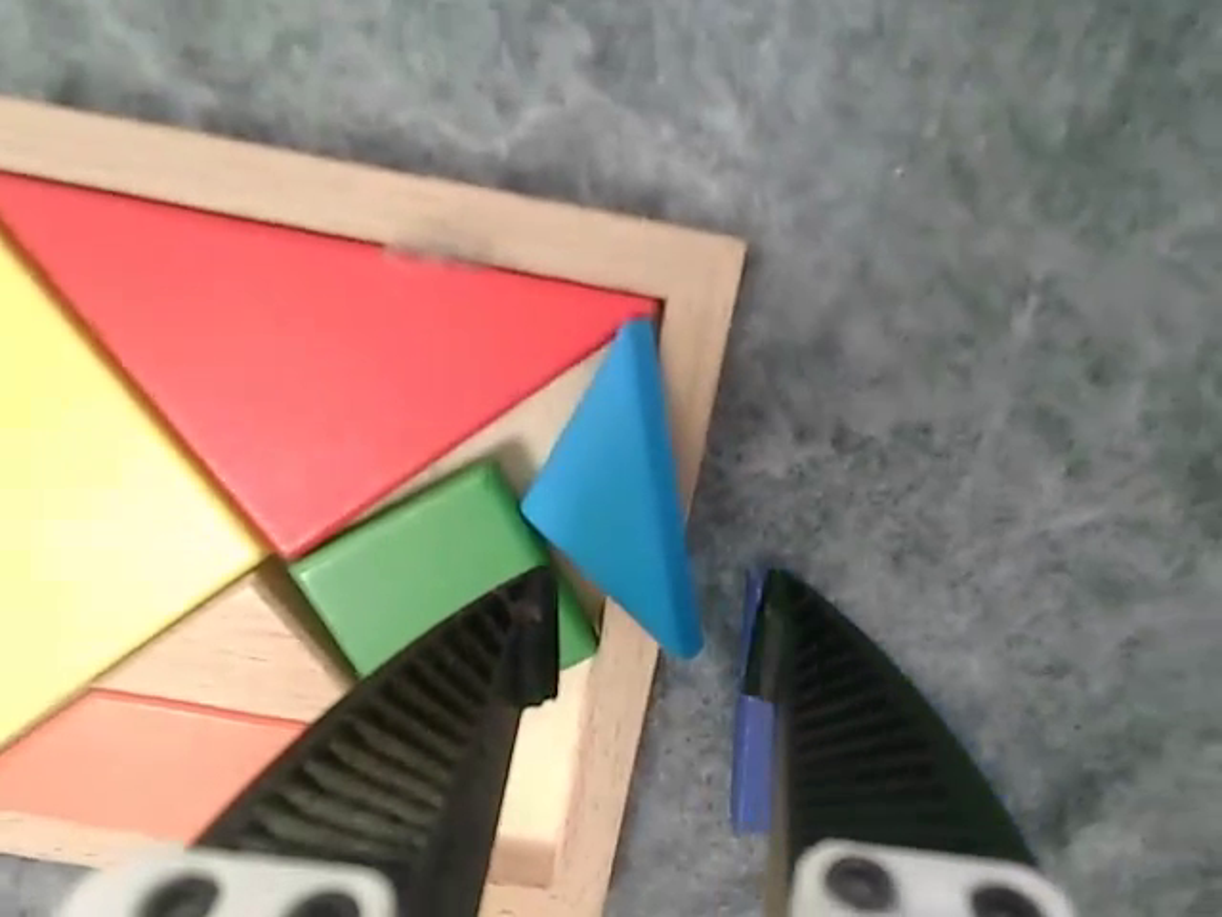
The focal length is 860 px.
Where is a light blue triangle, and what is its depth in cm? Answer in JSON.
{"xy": [619, 490], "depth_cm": 11.9}
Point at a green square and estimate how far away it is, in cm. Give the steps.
Pixel: (413, 554)
Edges: (324, 622), (516, 502)
Span in pixels = sqrt((516 - 324)**2 + (622 - 502)**2) = 226 px
True span ~ 3.6 cm
Distance from the camera = focal length * true span / span in pixels = 860 * 3.6 / 226 = 13.7 cm
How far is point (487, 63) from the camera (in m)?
0.124
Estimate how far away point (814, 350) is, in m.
0.135
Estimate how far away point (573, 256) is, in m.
0.121
